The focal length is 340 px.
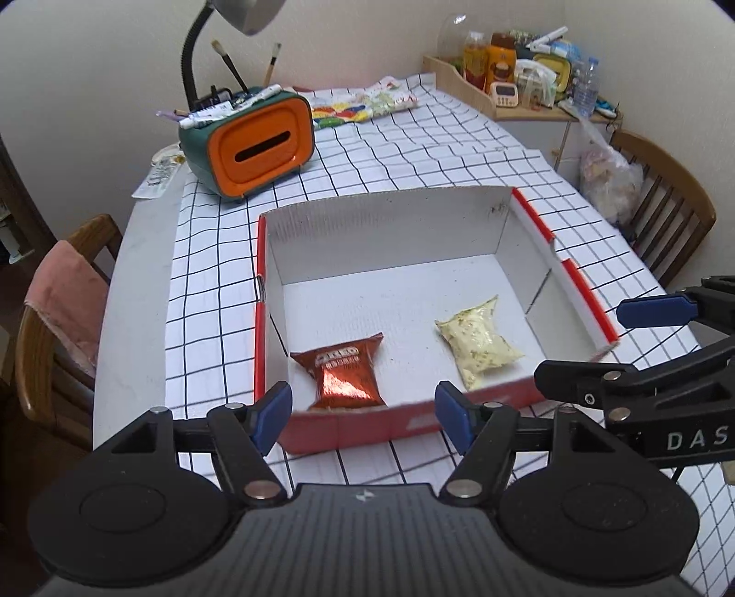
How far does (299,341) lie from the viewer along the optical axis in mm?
356

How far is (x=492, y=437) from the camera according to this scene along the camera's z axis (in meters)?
0.08

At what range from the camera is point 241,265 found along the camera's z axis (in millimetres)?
425

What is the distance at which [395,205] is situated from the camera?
0.35 m

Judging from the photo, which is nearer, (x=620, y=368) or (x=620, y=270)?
(x=620, y=368)

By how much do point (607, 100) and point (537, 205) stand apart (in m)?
0.81

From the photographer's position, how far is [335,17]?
2.157 ft

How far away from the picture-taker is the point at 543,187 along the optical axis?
20.67 inches

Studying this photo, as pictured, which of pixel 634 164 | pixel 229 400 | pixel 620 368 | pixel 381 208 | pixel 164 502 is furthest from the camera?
pixel 634 164

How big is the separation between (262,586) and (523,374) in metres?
0.34

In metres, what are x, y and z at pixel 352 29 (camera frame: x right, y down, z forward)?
(-0.028, -0.731, 0.692)

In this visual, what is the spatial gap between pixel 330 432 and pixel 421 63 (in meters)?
1.00

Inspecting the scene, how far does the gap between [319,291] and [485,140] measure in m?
0.51

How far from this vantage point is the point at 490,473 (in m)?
0.06

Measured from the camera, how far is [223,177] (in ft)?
1.49

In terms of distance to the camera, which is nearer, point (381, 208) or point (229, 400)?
point (229, 400)

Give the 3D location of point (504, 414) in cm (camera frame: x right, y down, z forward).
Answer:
(4.1, 3.2, 9.1)

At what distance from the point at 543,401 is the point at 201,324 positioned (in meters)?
0.38

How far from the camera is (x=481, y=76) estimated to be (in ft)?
2.29

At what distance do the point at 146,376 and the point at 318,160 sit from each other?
0.46 m

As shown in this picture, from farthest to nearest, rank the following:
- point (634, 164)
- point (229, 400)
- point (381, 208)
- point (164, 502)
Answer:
point (634, 164) > point (381, 208) > point (229, 400) > point (164, 502)

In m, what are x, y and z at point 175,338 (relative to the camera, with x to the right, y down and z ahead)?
(-0.219, 0.038, 0.359)

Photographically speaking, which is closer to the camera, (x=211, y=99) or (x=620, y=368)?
(x=620, y=368)
